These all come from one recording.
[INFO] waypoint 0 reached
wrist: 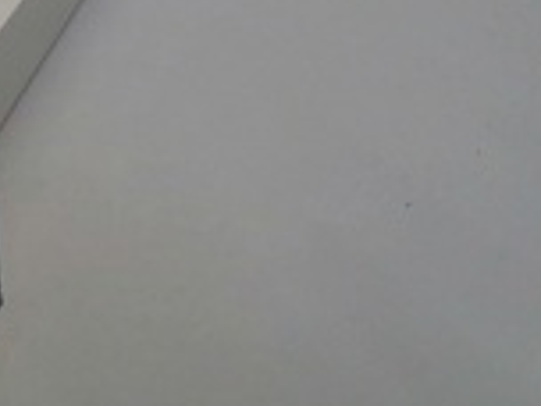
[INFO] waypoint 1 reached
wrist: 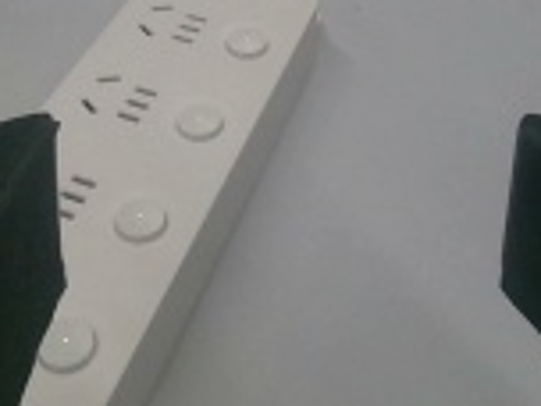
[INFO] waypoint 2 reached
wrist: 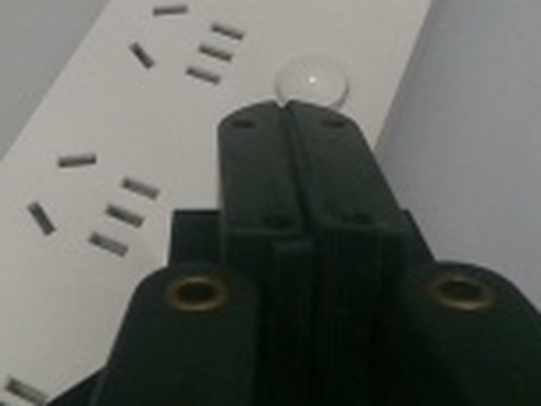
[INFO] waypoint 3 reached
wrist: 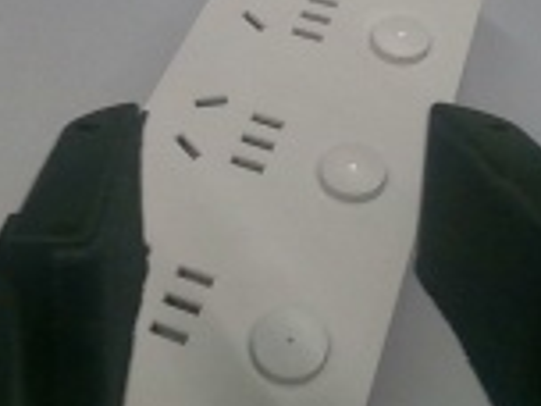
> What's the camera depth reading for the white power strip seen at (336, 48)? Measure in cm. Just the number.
19.4
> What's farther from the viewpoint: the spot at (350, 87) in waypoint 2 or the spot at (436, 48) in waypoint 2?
spot at (436, 48) in waypoint 2
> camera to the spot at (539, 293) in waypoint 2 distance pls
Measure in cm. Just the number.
18.0
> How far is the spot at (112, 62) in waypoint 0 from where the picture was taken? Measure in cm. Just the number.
27.5
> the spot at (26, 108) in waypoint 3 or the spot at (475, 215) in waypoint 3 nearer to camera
spot at (475, 215) in waypoint 3
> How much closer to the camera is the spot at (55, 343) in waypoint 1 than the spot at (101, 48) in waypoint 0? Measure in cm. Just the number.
8.4
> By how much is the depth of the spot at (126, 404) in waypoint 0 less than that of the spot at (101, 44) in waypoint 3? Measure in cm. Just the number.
3.9
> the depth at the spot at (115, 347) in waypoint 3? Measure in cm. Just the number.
7.9
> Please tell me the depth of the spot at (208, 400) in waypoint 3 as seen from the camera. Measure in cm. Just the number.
14.6
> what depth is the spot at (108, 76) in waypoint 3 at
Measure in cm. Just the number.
22.6
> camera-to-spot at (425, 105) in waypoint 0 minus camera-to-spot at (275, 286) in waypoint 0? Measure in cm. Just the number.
5.6
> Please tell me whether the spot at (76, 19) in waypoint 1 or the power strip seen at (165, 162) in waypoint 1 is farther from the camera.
spot at (76, 19) in waypoint 1
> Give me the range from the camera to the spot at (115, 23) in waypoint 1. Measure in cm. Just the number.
27.7
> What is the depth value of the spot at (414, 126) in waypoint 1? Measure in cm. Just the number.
29.9
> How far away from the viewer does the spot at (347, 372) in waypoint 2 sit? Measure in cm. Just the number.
8.0
